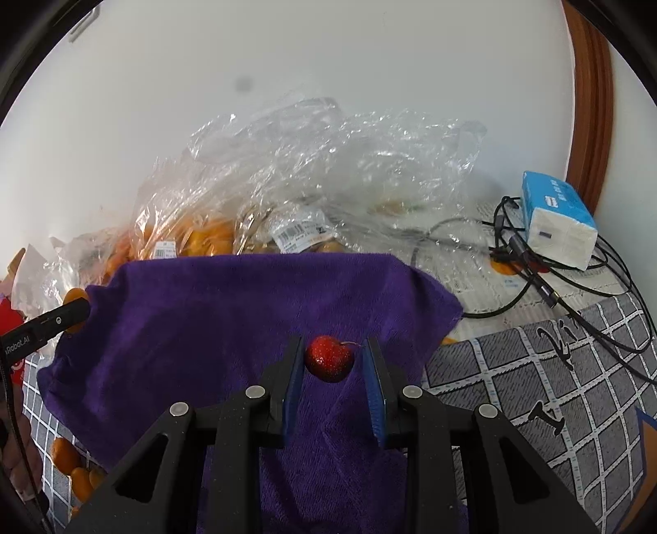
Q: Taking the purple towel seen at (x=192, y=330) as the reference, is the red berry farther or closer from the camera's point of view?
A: Closer.
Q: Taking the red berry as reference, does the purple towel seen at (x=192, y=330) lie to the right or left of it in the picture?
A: Left.
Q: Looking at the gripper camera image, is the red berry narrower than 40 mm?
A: Yes.
